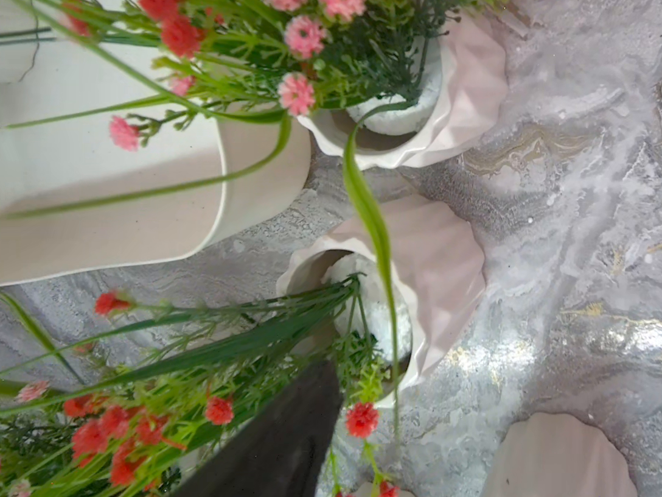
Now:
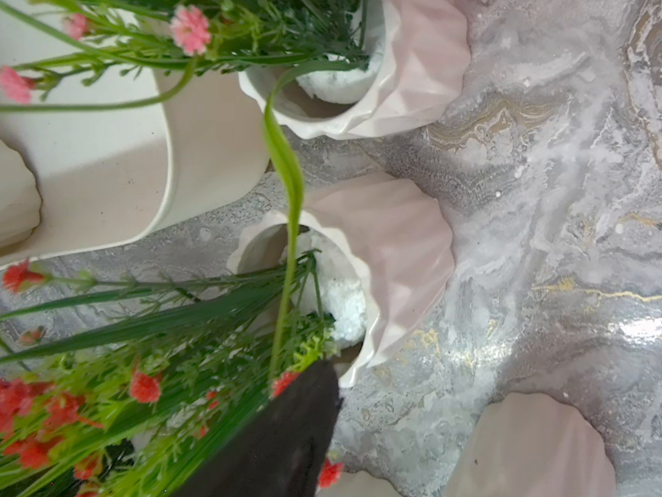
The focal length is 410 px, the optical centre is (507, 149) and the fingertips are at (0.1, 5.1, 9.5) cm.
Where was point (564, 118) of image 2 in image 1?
[597, 150]
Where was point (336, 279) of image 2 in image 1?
[379, 302]
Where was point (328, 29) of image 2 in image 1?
[392, 73]
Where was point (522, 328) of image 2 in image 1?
[549, 350]
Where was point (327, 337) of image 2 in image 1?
[373, 359]
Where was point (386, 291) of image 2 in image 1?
[429, 316]
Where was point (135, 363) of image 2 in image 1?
[207, 386]
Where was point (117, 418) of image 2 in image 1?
[192, 437]
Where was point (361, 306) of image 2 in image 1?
[403, 328]
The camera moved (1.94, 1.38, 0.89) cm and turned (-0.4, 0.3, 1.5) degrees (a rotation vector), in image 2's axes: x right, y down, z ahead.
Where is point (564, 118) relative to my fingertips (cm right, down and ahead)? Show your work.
Match in image 1: (597, 150)
Lens distortion: small
Without the rotation = (597, 150) rotated by (0.4, -0.3, -1.5) degrees = (595, 145)
Parallax in x = 595 − 564 = 31 px
Pixels from centre = 595 − 507 = 88 px
Depth = (focal length × move right − pixels from centre × move ahead) ÷ parallax = (410 × 1.94 − 88 × 0.89) ÷ 31 = (795.4 − 78.32) ÷ 31 = 717.08 ÷ 31 = 23.1 cm
Right of the camera = (x − centre x) × depth ÷ focal length = (564 − 507) × 23.1 ÷ 410 = 3.2 cm
Down from the camera = (y − centre y) × depth ÷ focal length = (118 − 149) × 23.1 ÷ 410 = -1.7 cm
Offset = (right, down, depth) − fingertips = (3.2, -1.7, 23.1) − (0.1, 5.1, 9.5) = (3.1, -6.8, 13.6) cm
Between the fingers? no
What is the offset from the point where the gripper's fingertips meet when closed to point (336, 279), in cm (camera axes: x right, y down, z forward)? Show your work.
Match in image 1: (379, 302)
Lens distortion: small
Without the rotation = (379, 302) rotated by (0.4, -0.3, -1.5) degrees = (381, 302)
Parallax in x = 381 − 336 = 45 px
Pixels from centre = 381 − 507 = -126 px
Depth = (focal length × move right − pixels from centre × move ahead) ÷ parallax = (410 × 1.94 − (-126) × 0.89) ÷ 45 = (795.4 − (-112.14)) ÷ 45 = 907.54 ÷ 45 = 20.2 cm
Right of the camera ≈ -8.5 cm
Down from the camera ≈ 6.0 cm
Offset = (right, down, depth) − fingertips = (-8.5, 6.0, 20.2) − (0.1, 5.1, 9.5) = (-8.6, 0.9, 10.7) cm
Between the fingers? no
